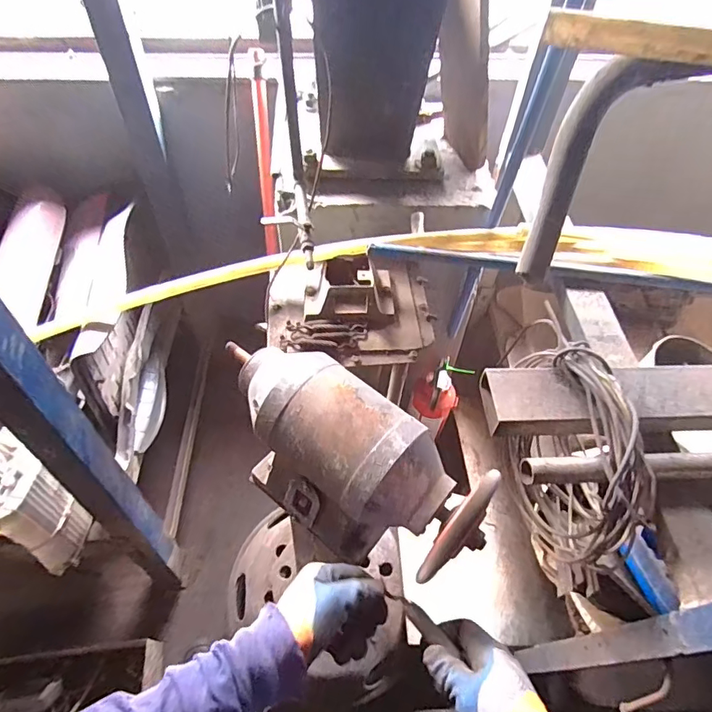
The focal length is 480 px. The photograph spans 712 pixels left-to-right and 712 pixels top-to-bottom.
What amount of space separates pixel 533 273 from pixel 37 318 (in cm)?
123.4

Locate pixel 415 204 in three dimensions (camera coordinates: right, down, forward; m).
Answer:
(0.133, -0.335, 1.076)

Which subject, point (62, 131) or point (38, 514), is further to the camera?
point (62, 131)

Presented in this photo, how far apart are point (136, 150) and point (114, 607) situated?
4.575 feet

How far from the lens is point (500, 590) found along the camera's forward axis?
1.316 metres

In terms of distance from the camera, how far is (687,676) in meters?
1.231

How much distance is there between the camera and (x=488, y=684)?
38.7 cm

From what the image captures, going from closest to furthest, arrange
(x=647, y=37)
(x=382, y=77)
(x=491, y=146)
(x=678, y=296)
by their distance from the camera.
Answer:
(x=647, y=37), (x=382, y=77), (x=491, y=146), (x=678, y=296)

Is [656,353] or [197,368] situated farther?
[197,368]

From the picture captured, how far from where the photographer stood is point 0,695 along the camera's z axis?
3.804ft

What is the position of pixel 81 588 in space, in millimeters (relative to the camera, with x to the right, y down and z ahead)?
(-897, 761, 1541)

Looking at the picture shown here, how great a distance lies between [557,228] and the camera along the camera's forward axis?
0.559 meters

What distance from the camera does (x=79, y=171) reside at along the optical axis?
138.4 centimetres

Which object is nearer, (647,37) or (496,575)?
(647,37)

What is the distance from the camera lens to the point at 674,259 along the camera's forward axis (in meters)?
1.017

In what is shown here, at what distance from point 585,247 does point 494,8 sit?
23.28 inches

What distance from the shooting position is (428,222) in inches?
43.36

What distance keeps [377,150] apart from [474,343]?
979 millimetres

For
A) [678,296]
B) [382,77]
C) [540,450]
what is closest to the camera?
[382,77]

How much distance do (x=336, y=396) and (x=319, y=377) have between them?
2.8 cm

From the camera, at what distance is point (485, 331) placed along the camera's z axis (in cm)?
184.0

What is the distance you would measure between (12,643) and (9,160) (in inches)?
57.58

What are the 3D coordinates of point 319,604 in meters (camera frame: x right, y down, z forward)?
(-0.033, 0.226, 0.426)
